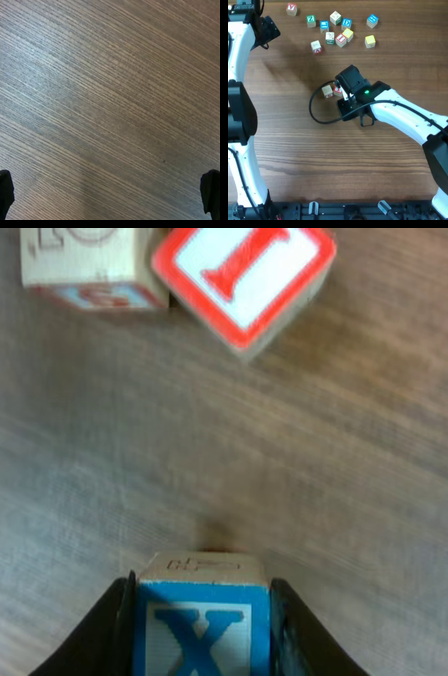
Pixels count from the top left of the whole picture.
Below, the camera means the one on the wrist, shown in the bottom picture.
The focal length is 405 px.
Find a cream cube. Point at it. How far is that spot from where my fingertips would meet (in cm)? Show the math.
Where the fingertips would meet: at (203, 598), depth ~ 9.5 cm
Cream cube: at (86, 264), depth ~ 9.2 cm
Forward = object depth - fingertip depth = 9.2 - 9.5 = -0.3 cm
Right of the fingertips ~ -2.7 cm
Down from the fingertips ~ -7.7 cm
Straight-line distance = sqrt(forward**2 + right**2 + down**2) = sqrt((-0.3)**2 + (-2.7)**2 + (-7.7)**2) = 8.2 cm
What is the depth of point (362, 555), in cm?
12.1
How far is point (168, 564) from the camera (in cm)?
9.9
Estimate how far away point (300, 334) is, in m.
0.116
